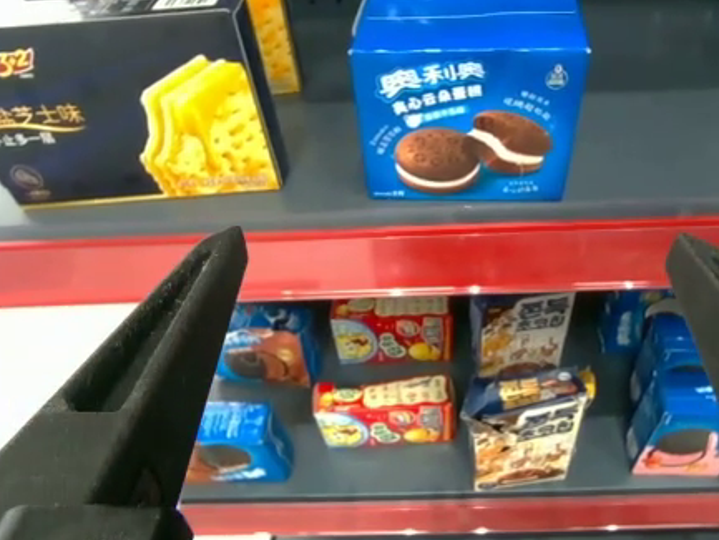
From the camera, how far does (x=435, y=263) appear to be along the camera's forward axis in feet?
0.98

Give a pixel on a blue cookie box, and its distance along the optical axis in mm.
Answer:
(467,87), 254 mm

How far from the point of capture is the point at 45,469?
7.3cm

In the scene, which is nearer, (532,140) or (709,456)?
(532,140)

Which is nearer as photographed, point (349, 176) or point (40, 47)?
point (40, 47)

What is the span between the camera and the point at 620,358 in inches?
26.07

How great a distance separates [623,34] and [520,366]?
382 millimetres

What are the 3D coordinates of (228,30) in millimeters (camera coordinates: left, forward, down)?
(62, 268, -115)

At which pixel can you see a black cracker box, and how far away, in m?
(132, 108), 0.297 m

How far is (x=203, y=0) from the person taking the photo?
0.27 meters

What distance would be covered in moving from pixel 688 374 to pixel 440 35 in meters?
0.44

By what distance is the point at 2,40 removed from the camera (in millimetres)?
276

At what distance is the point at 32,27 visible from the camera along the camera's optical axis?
0.27 meters

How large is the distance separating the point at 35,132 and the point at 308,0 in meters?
0.30

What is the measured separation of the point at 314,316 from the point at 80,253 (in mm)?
417

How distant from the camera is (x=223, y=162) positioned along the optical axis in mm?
317

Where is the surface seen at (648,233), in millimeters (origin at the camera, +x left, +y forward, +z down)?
(-158, 280, -20)

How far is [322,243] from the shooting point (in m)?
0.30

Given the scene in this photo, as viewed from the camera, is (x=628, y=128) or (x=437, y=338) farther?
(x=437, y=338)
